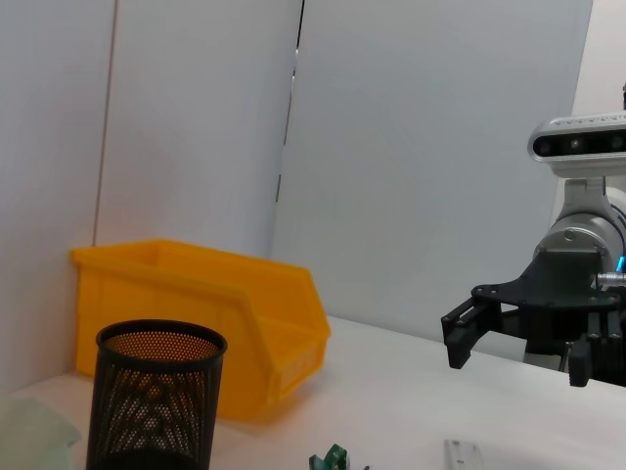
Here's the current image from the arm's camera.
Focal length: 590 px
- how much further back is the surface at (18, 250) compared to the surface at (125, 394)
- That's about 14 cm.
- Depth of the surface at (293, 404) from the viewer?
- The depth is 57 cm.
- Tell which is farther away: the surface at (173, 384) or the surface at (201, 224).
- That would be the surface at (201, 224).
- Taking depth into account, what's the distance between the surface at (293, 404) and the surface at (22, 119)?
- About 34 cm.
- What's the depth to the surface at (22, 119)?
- Close to 47 cm.
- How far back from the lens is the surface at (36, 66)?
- 48 cm, roughly.
